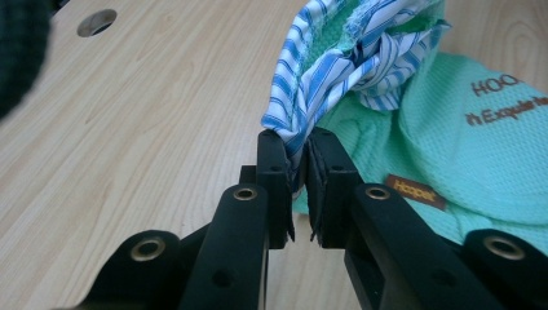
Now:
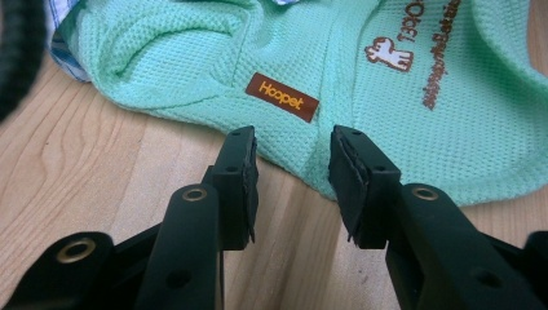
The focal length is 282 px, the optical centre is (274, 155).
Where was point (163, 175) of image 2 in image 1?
hidden
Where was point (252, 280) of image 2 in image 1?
out of view
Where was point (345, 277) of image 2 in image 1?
out of view
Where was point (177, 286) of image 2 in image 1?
on the gripper
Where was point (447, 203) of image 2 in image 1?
on the gripper
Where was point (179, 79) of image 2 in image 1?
hidden
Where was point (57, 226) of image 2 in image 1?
hidden
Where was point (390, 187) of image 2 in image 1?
on the gripper
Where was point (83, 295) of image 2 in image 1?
on the gripper
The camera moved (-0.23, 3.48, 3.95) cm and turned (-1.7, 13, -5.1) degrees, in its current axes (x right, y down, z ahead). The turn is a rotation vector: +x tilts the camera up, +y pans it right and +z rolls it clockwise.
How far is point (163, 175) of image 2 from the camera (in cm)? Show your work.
Match in image 1: hidden, so can't triangulate
Depth by eye ≈ 11.0 cm
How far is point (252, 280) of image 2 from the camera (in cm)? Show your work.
Match in image 1: out of view, so can't triangulate
Depth by eye ≈ 9.4 cm
